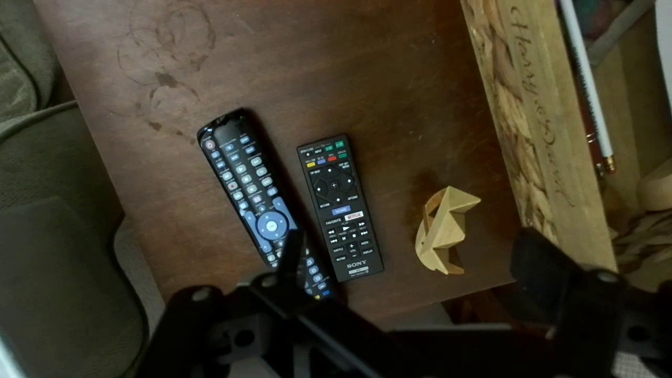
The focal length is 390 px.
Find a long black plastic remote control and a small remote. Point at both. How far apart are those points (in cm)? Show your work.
Long black plastic remote control: at (239, 154), depth ≈ 32.0 cm
Small remote: at (325, 155), depth ≈ 32.7 cm
Offset across the image ≈ 7.2 cm
Depth offset = 32.7 − 32.0 = 0.7 cm
Straight-line distance = √(offset across the image² + depth offset²) = √(7.2² + 0.7²) = 7.2 cm
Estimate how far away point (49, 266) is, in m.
0.333
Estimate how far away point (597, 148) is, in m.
0.322
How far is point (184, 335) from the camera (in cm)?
9.2
